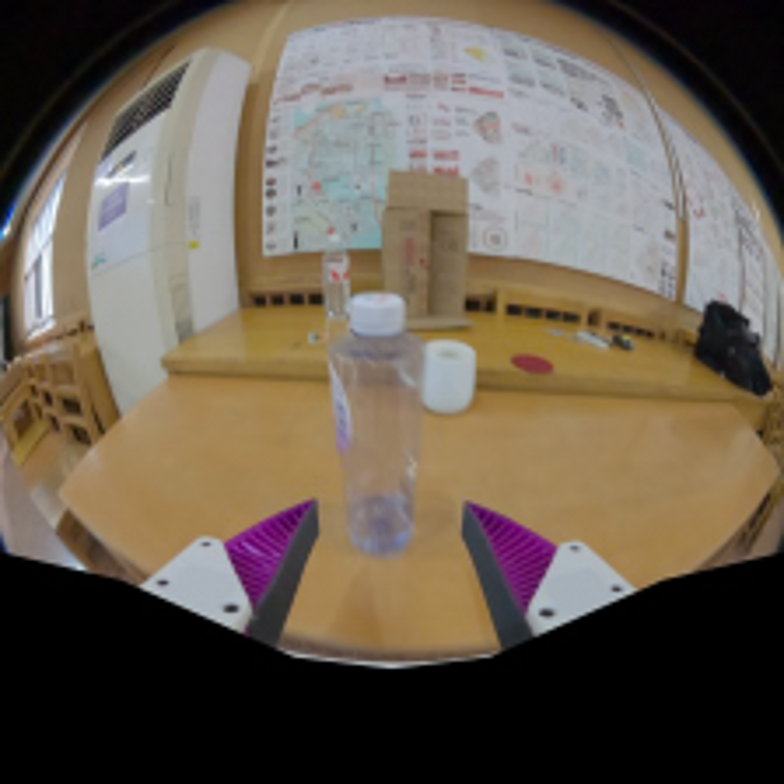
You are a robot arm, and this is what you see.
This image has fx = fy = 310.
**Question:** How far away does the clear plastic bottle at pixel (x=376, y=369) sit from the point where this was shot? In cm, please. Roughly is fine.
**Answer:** 17 centimetres

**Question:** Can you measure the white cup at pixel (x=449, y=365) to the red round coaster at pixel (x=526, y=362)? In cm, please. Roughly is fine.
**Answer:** 22 centimetres

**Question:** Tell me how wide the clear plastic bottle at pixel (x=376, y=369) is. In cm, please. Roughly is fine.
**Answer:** 5 centimetres

